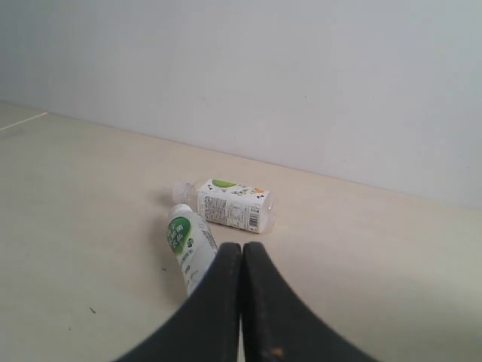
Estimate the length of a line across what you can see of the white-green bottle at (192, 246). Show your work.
True size ≈ 5.8 cm
Opposite edges: (174, 253), (213, 238)
Apparent size = √((213 − 174)² + (253 − 238)²) = 42 px
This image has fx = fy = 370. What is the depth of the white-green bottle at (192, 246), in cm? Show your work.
Depth = focal length × true size / apparent size = 370 × 5.8 / 42 = 51.1 cm
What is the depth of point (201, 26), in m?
0.782
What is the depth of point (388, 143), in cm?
72.2
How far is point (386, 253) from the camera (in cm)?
59.2
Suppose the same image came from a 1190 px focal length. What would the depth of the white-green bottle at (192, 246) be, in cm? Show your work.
Depth = focal length × true size / apparent size = 1190 × 5.8 / 42 = 164.3 cm
